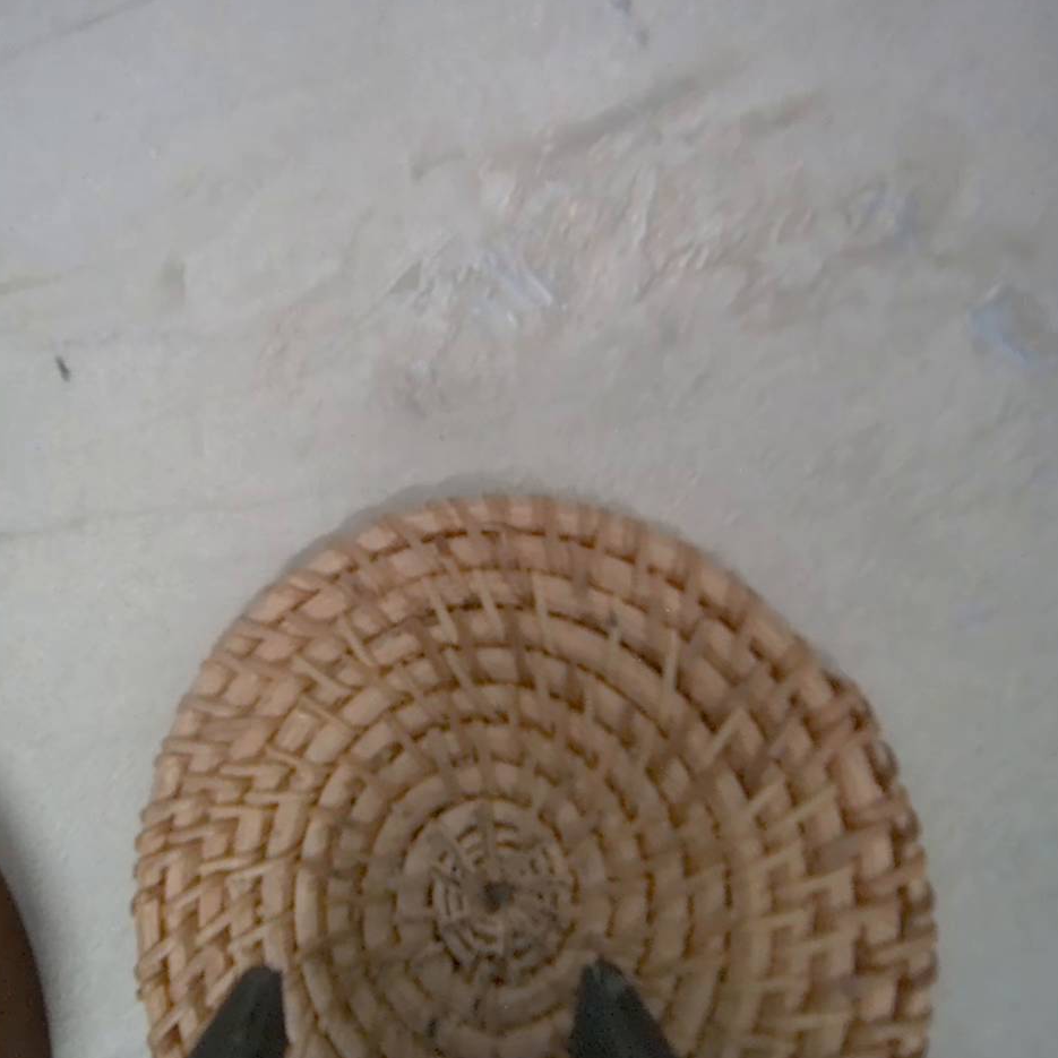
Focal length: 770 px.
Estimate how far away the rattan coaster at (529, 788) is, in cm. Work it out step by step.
True size ~ 10.9 cm
Edge pixels: (137, 884), (930, 884)
Apparent size = 930 - 137 = 793 px
Depth = focal length * true size / apparent size = 770 * 10.9 / 793 = 10.6 cm
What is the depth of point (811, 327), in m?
0.110
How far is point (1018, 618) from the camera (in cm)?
9.9
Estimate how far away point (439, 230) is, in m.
0.125
